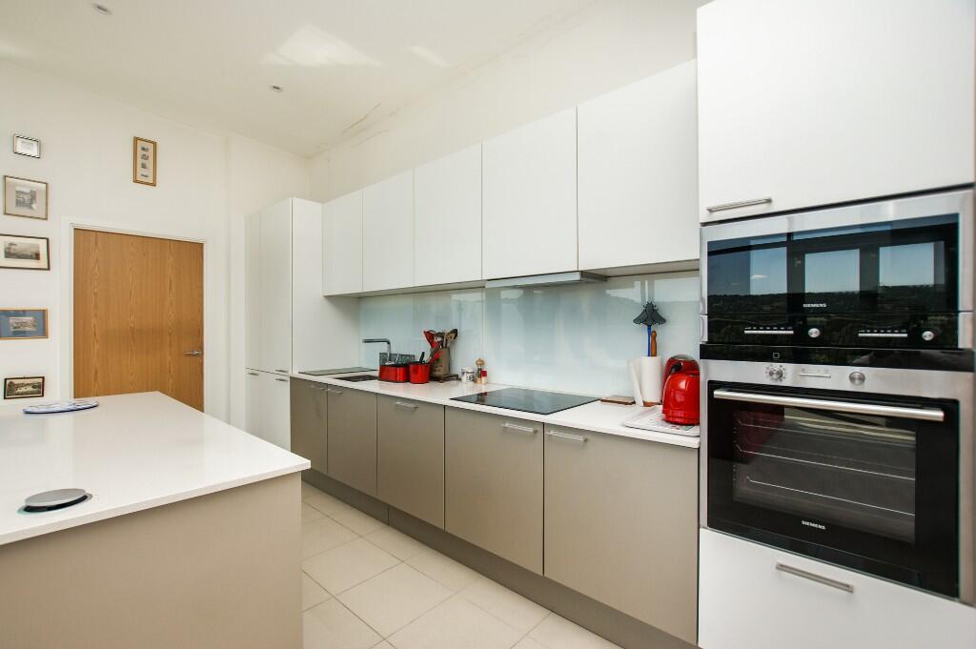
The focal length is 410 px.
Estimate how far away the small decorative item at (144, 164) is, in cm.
345.1
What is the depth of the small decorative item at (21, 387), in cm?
287.6
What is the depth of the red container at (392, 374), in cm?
289.0
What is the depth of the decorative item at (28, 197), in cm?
293.8
